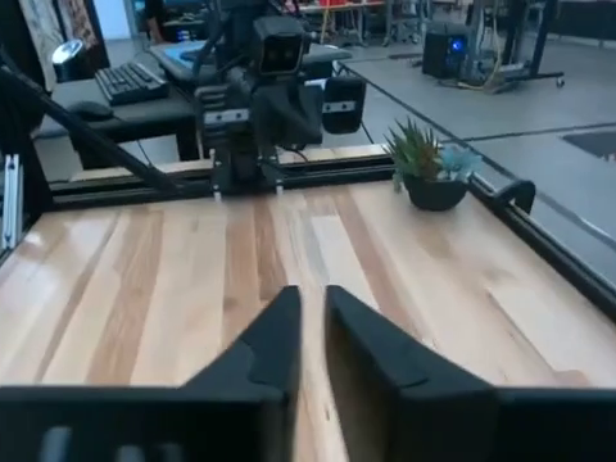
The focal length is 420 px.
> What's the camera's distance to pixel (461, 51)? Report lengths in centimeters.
472.2 centimeters
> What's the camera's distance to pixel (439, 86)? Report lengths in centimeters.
476.1 centimeters
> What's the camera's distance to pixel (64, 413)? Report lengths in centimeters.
3.4 centimeters
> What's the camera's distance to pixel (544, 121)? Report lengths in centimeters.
376.8 centimeters
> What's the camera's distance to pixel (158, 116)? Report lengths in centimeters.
103.4 centimeters
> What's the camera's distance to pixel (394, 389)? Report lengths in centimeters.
6.1 centimeters
